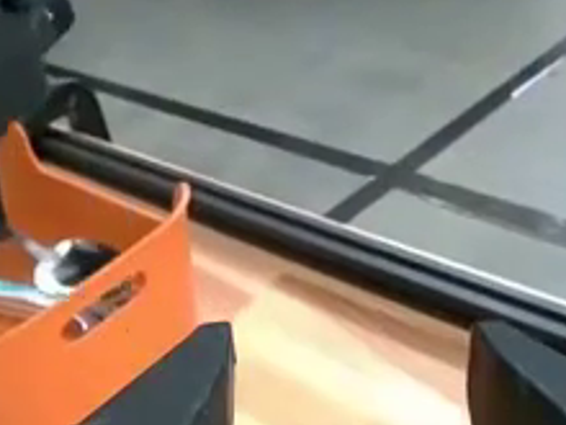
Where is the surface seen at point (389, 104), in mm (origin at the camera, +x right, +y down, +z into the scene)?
(312, -315, 2447)

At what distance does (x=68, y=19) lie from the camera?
0.424m

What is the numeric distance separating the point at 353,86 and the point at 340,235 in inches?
85.97

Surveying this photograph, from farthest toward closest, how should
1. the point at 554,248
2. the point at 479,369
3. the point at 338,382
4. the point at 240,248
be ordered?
the point at 554,248 → the point at 240,248 → the point at 338,382 → the point at 479,369

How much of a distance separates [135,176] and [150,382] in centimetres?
47.8

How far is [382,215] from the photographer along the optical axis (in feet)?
6.499

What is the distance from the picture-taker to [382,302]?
42.3 cm

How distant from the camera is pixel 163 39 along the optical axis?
126.49 inches

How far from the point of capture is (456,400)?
0.362 meters

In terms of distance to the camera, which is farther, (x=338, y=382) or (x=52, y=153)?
(x=52, y=153)

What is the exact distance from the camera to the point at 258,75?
9.116ft

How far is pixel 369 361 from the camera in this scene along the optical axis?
1.285 feet

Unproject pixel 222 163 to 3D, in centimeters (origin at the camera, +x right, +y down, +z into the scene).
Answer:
(-16.7, -13.6, 233.2)

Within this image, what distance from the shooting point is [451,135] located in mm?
2223

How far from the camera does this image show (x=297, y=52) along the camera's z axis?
2884mm

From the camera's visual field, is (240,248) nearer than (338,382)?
No

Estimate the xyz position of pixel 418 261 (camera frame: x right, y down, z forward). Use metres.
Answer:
(0.068, 0.024, 0.418)

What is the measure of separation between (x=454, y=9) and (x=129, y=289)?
2.766 metres

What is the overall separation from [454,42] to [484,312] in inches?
96.77

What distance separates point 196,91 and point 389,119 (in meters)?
0.719

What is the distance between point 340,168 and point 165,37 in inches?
52.28

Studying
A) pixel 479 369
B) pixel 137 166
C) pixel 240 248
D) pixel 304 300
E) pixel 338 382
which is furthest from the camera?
pixel 137 166

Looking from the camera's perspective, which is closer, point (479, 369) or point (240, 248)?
point (479, 369)
